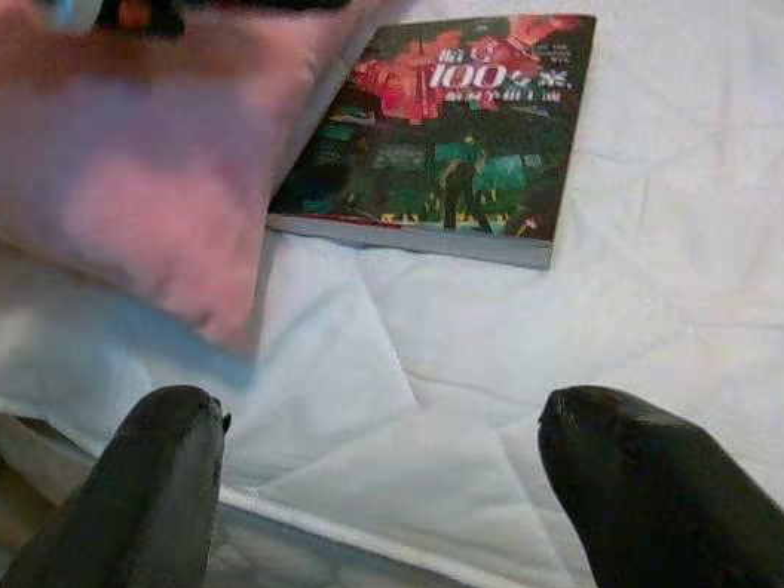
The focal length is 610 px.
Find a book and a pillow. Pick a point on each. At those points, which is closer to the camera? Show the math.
Book: at (452, 126), depth ≈ 32.0 cm
Pillow: at (104, 162), depth ≈ 23.8 cm
Compare the depths: 23.8 < 32.0
Closer: pillow
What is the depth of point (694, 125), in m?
0.30
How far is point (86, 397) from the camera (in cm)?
31.4
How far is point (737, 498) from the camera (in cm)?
6.5
